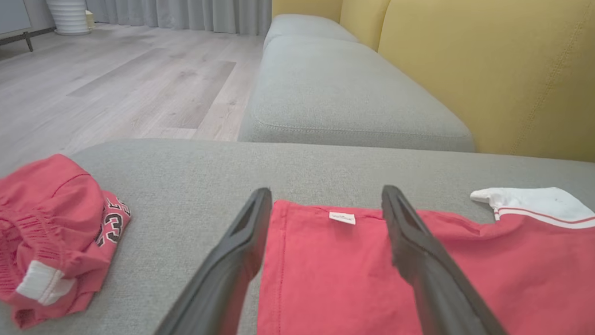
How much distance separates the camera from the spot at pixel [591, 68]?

18.8 in

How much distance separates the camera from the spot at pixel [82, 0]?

105.3 in

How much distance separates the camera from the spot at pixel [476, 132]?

27.3 in

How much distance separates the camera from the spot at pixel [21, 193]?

10.6 in

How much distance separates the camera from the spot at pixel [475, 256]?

9.6 in

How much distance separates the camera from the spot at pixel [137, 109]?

55.4 in

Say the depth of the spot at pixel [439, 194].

13.1 in

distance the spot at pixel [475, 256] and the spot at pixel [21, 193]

16.7 in

